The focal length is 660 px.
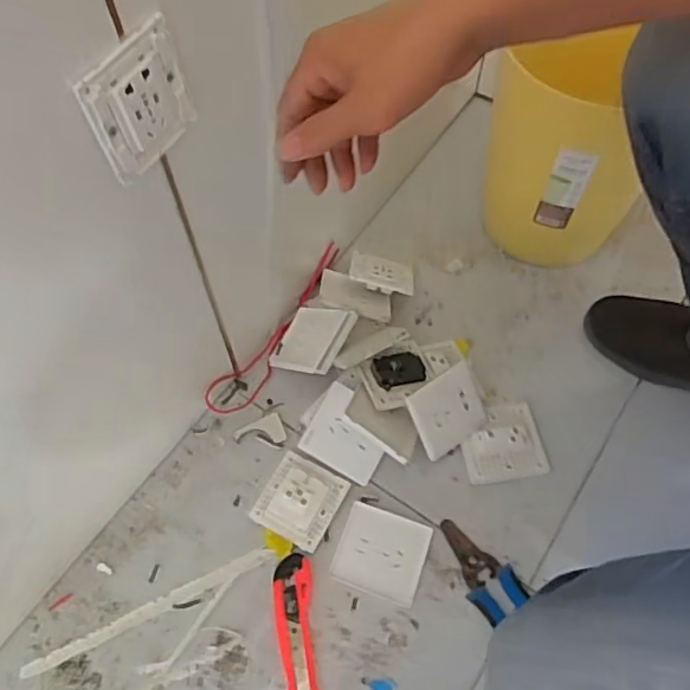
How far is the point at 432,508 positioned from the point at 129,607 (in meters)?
0.332

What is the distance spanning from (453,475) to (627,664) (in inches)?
14.91

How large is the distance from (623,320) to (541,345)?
9.5 cm

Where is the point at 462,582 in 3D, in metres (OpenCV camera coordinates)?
(0.118, 0.241, 0.677)

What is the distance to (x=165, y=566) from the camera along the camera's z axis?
69.1cm

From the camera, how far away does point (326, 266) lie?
0.850 metres

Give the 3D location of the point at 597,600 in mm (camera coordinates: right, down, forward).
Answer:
(146, 149, 394)

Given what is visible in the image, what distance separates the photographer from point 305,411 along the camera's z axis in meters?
0.756

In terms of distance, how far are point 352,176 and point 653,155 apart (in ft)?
0.687

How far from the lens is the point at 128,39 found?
407 millimetres

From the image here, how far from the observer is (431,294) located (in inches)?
33.91

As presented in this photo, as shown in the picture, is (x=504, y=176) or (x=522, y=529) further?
(x=504, y=176)

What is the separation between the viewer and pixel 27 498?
0.563 m

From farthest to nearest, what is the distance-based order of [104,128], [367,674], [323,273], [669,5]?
1. [323,273]
2. [367,674]
3. [104,128]
4. [669,5]

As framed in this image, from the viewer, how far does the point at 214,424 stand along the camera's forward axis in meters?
0.764

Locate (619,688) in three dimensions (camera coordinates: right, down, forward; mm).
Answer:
(142, 178, 351)

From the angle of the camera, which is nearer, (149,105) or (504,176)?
(149,105)

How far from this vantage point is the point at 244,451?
0.750 meters

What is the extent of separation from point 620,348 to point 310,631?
0.471 metres

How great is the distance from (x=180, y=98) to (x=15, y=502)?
359 millimetres

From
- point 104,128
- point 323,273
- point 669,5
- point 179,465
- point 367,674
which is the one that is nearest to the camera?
point 669,5

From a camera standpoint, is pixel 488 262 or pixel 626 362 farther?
pixel 488 262

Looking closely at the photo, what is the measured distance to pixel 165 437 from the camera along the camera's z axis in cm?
73.9
